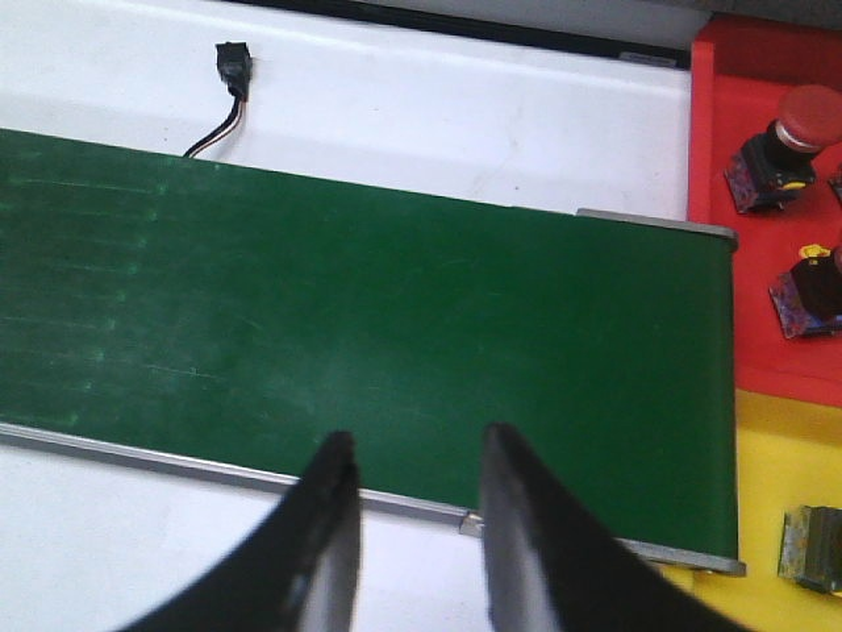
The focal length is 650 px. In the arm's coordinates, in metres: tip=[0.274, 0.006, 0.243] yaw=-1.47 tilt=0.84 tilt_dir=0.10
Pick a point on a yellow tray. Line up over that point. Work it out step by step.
Yellow tray: pixel (776, 489)
Spot straight below the gripper: (437, 580)
Offset right in the picture ≈ 0.174 m
Offset up in the picture ≈ 0.041 m
Picture right, in the arm's axes = (cos(yaw), sin(yaw)) = (cos(-1.47), sin(-1.47)) = (0.101, -0.995)
Picture up, in the arm's axes = (-sin(yaw), cos(yaw)) = (0.995, 0.101)
Move = offset right · picture right + offset up · picture up = 0.174 · (0.101, -0.995) + 0.041 · (0.995, 0.101) = (0.058, -0.169) m
New position = tip + move = (0.274, 0.006) + (0.058, -0.169) = (0.332, -0.163) m
Distance to move = √(0.058² + (-0.169)²) = 0.179 m
Lined up to begin with (within 0.02 m)? 0.179 ≥ 0.02, so no
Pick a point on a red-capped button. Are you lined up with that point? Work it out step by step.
Red-capped button: pixel (788, 138)
Spot straight below the gripper: (437, 580)
Offset right in the picture ≈ 0.188 m
Offset up in the picture ≈ 0.204 m
Picture right, in the arm's axes = (cos(yaw), sin(yaw)) = (cos(-1.47), sin(-1.47)) = (0.101, -0.995)
Picture up, in the arm's axes = (-sin(yaw), cos(yaw)) = (0.995, 0.101)
Move = offset right · picture right + offset up · picture up = 0.188 · (0.101, -0.995) + 0.204 · (0.995, 0.101) = (0.222, -0.166) m
New position = tip + move = (0.274, 0.006) + (0.222, -0.166) = (0.496, -0.160) m
Distance to move = √(0.222² + (-0.166)²) = 0.277 m
Lined up (within 0.02 m)? 0.277 ≥ 0.02, so no
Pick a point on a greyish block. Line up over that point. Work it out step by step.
Greyish block: pixel (815, 551)
Spot straight below the gripper: (437, 580)
Offset right in the picture ≈ 0.170 m
Offset up in the picture ≈ 0.008 m
Picture right, in the arm's axes = (cos(yaw), sin(yaw)) = (cos(-1.47), sin(-1.47)) = (0.101, -0.995)
Picture up, in the arm's axes = (-sin(yaw), cos(yaw)) = (0.995, 0.101)
Move = offset right · picture right + offset up · picture up = 0.170 · (0.101, -0.995) + 0.008 · (0.995, 0.101) = (0.025, -0.168) m
New position = tip + move = (0.274, 0.006) + (0.025, -0.168) = (0.299, -0.162) m
Distance to move = √(0.025² + (-0.168)²) = 0.170 m
Lined up to begin with (within 0.02 m)? 0.170 ≥ 0.02, so no
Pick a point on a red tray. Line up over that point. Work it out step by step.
Red tray: pixel (717, 212)
Spot straight below the gripper: (437, 580)
Offset right in the picture ≈ 0.176 m
Offset up in the picture ≈ 0.202 m
Picture right, in the arm's axes = (cos(yaw), sin(yaw)) = (cos(-1.47), sin(-1.47)) = (0.101, -0.995)
Picture up, in the arm's axes = (-sin(yaw), cos(yaw)) = (0.995, 0.101)
Move = offset right · picture right + offset up · picture up = 0.176 · (0.101, -0.995) + 0.202 · (0.995, 0.101) = (0.219, -0.155) m
New position = tip + move = (0.274, 0.006) + (0.219, -0.155) = (0.493, -0.149) m
Distance to move = √(0.219² + (-0.155)²) = 0.268 m
Lined up to begin with (within 0.02 m)? 0.268 ≥ 0.02, so no
